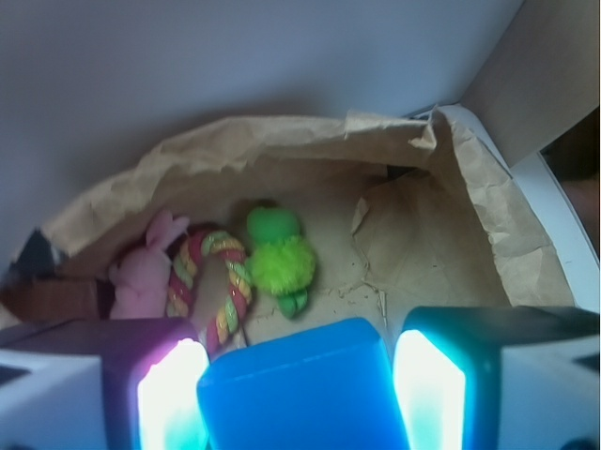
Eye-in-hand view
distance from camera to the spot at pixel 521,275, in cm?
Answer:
12.6 centimeters.
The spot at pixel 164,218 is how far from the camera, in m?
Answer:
0.208 meters.
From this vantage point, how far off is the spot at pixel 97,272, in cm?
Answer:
21.3 centimeters.
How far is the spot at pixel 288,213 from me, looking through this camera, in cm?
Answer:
21.7 centimeters.
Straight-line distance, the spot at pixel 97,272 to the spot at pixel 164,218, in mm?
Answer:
64 millimeters.
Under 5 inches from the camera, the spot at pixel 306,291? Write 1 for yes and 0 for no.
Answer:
0
